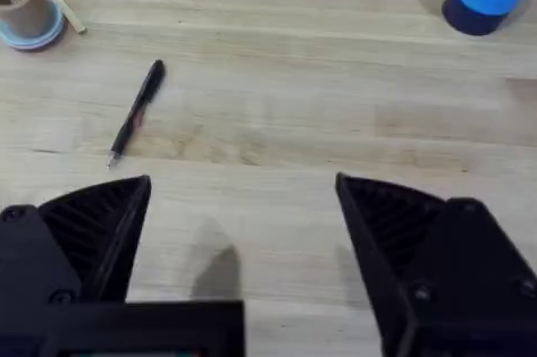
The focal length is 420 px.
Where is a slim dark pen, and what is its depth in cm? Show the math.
Position in the image: (156, 75)
Edge pixels: (110, 166), (162, 63)
Size in the image = √((162 - 110)² + (166 - 63)²) = 115 px
Physical size ≈ 13.7 cm
Distance = focal length × physical size / size in the image = 420 × 13.7 / 115 = 50.0 cm
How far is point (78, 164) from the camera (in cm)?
45.2
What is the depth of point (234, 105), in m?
0.483
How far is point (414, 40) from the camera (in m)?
0.523
